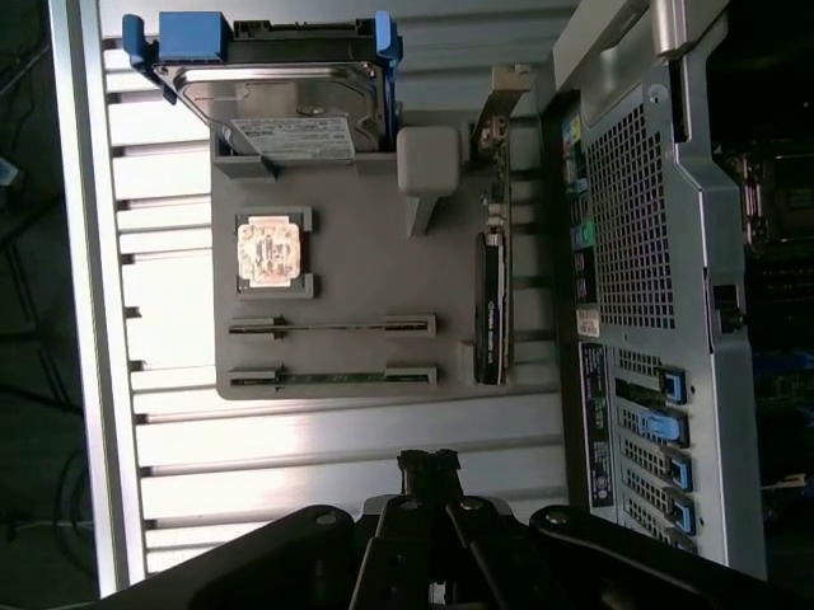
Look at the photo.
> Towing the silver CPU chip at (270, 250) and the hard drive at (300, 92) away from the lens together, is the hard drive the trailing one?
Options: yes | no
yes
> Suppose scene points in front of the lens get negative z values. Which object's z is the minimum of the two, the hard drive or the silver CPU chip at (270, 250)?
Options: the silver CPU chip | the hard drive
the silver CPU chip
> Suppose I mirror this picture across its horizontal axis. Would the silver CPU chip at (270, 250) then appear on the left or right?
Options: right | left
left
